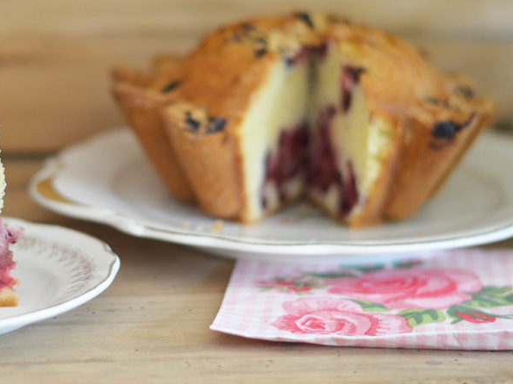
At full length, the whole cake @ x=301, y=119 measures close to 0.210 m.
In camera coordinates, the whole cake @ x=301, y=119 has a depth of 0.654 m.
